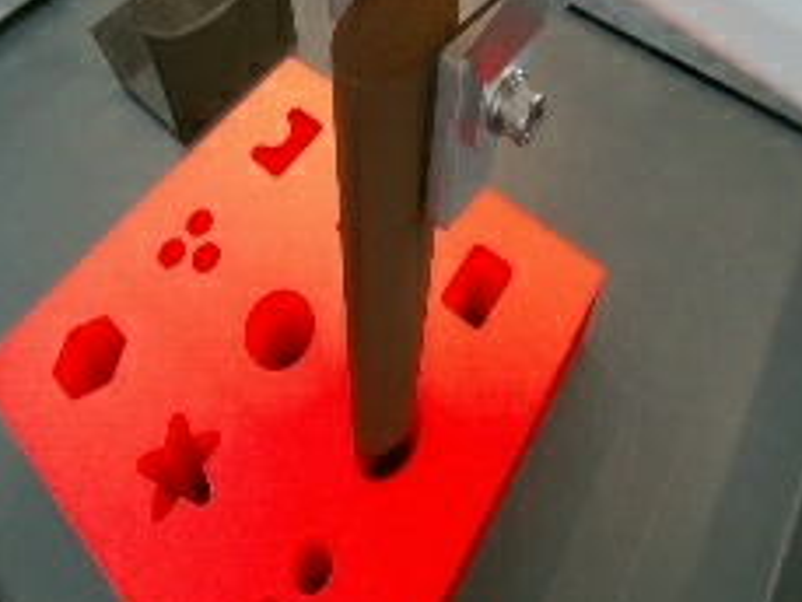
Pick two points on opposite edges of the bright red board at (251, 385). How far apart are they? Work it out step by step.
Real size: about 23.4 cm
Endpoints: (78, 268), (478, 539)
Apparent size = sqrt((478 - 78)^2 + (539 - 268)^2) = 483 px
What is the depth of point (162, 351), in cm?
27.4
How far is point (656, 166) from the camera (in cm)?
37.9
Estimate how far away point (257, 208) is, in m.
0.313
